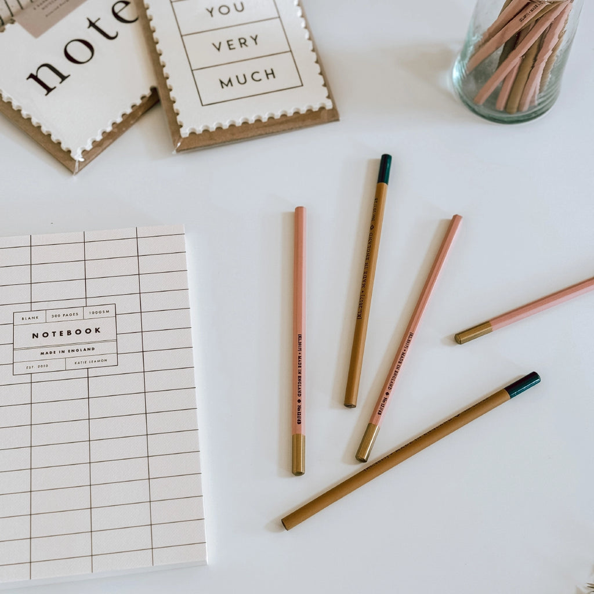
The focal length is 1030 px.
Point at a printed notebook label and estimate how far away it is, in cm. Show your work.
Location: (64, 340)
Edge pixels: (14, 346), (116, 332)
Span in pixels = sqrt((116 - 14)^2 + (346 - 332)^2) = 103 px
Physical span ≈ 6.3 cm
Distance = focal length * physical span / span in pixels = 1030 * 6.3 / 103 = 63.0 cm
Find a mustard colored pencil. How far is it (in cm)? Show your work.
Location: (409, 449)
Edge pixels: (282, 524), (538, 375)
Span in pixels = sqrt((538 - 282)^2 + (524 - 375)^2) = 296 px
Physical span ≈ 17.9 cm
Distance = focal length * physical span / span in pixels = 1030 * 17.9 / 296 = 62.3 cm
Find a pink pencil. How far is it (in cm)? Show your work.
Location: (298, 346)
Edge pixels: (298, 474), (300, 206)
Span in pixels = sqrt((300 - 298)^2 + (474 - 206)^2) = 268 px
Physical span ≈ 16.7 cm
Distance = focal length * physical span / span in pixels = 1030 * 16.7 / 268 = 64.2 cm
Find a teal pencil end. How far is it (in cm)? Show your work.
Location: (522, 384)
Edge pixels: (507, 393), (539, 375)
Span in pixels = sqrt((539 - 507)^2 + (393 - 375)^2) = 37 px
Physical span ≈ 2.3 cm
Distance = focal length * physical span / span in pixels = 1030 * 2.3 / 37 = 64.0 cm
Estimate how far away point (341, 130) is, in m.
0.706
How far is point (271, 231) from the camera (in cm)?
67.6
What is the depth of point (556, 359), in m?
0.657
